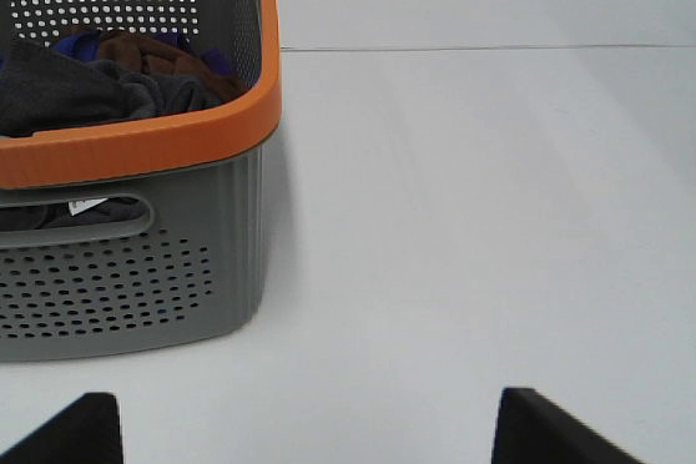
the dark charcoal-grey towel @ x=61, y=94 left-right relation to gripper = left
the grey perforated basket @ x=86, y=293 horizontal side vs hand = left
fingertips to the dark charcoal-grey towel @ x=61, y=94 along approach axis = 32 cm
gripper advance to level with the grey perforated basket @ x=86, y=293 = 24 cm
